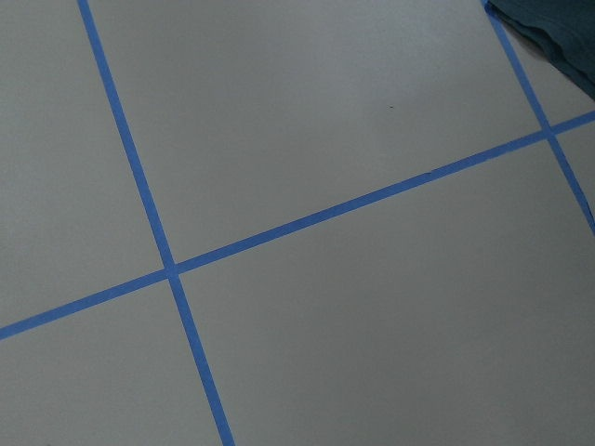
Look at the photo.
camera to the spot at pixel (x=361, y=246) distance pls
Around 16.4 in

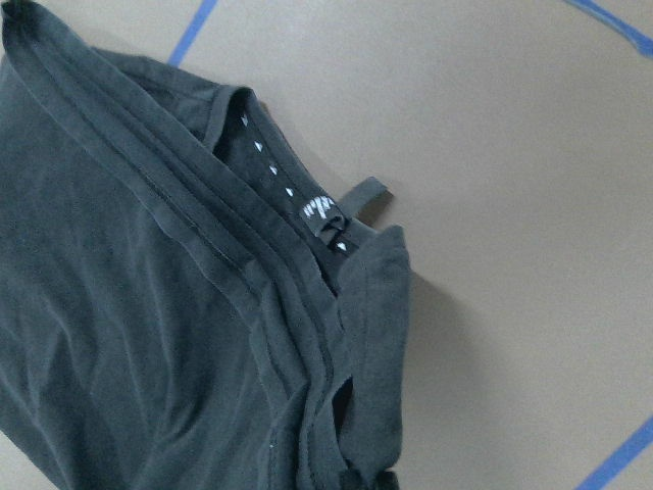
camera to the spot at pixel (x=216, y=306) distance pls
Around 12.4 in

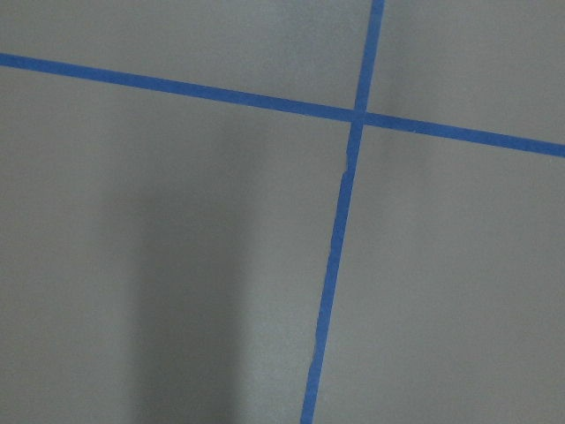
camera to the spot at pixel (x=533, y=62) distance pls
Around 12.7 in

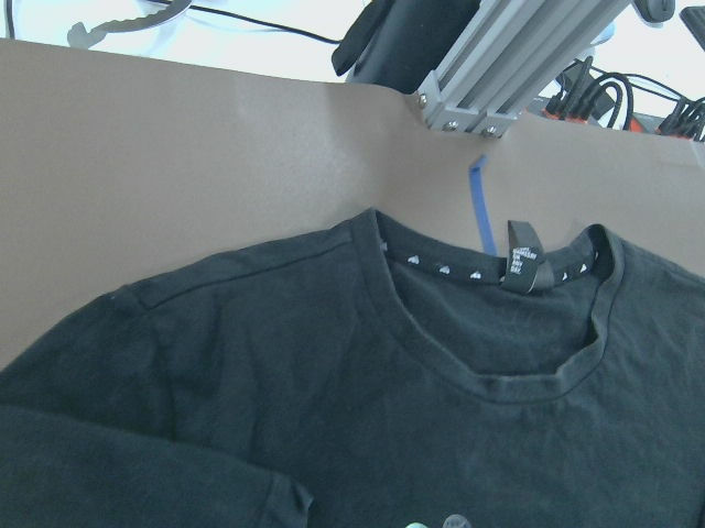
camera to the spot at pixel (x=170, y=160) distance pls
Around 10.9 in

